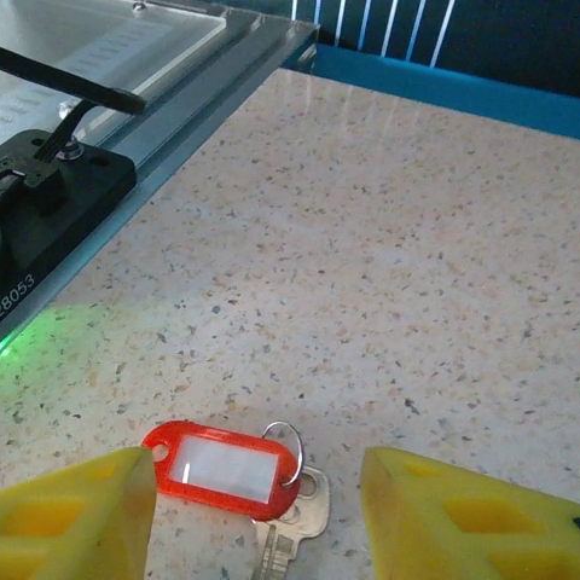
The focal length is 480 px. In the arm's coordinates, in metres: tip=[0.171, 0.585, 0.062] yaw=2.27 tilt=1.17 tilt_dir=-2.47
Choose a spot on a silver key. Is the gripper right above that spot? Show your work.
Silver key: at (288, 522)
Spot straight below the gripper: (247, 535)
Offset right in the image ~ 0.011 m
Offset up in the image ~ 0.004 m
Image right, in the arm's axes = (cos(yaw), sin(yaw)) = (cos(2.27), sin(2.27)) = (-0.644, 0.765)
Image up, in the arm's axes = (-sin(yaw), cos(yaw)) = (-0.765, -0.644)
Move = offset right * image right + offset up * image up = 0.011 * (-0.644, 0.765) + 0.004 * (-0.765, -0.644) = (-0.010, 0.006) m
Goal = tip + move = (0.171, 0.585) + (-0.010, 0.006) = (0.161, 0.591) m
Length of the move = sqrt((-0.010)**2 + 0.006**2) = 0.012 m
Lined up (within 0.02 m)? 0.012 < 0.02, so yes
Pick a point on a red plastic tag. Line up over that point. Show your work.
Red plastic tag: at (225, 465)
Spot straight below the gripper: (247, 535)
Offset right in the image ~ -0.007 m
Offset up in the image ~ 0.019 m
Image right, in the arm's axes = (cos(yaw), sin(yaw)) = (cos(2.27), sin(2.27)) = (-0.644, 0.765)
Image up, in the arm's axes = (-sin(yaw), cos(yaw)) = (-0.765, -0.644)
Move = offset right * image right + offset up * image up = -0.007 * (-0.644, 0.765) + 0.019 * (-0.765, -0.644) = (-0.010, -0.018) m
Goal = tip + move = (0.171, 0.585) + (-0.010, -0.018) = (0.161, 0.567) m
Length of the move = sqrt((-0.010)**2 + (-0.018)**2) = 0.021 m
Lined up already (within 0.02 m)? 0.021 >= 0.02, so no
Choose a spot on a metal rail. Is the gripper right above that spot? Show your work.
Metal rail: at (152, 167)
Spot straight below the gripper: (247, 535)
Offset right in the image ~ -0.049 m
Offset up in the image ~ 0.170 m
Image right, in the arm's axes = (cos(yaw), sin(yaw)) = (cos(2.27), sin(2.27)) = (-0.644, 0.765)
Image up, in the arm's axes = (-sin(yaw), cos(yaw)) = (-0.765, -0.644)
Move = offset right * image right + offset up * image up = -0.049 * (-0.644, 0.765) + 0.170 * (-0.765, -0.644) = (-0.098, -0.147) m
Goal = tip + move = (0.171, 0.585) + (-0.098, -0.147) = (0.073, 0.438) m
Length of the move = sqrt((-0.098)**2 + (-0.147)**2) = 0.177 m
Lined up (within 0.02 m)? 0.177 >= 0.02, so no
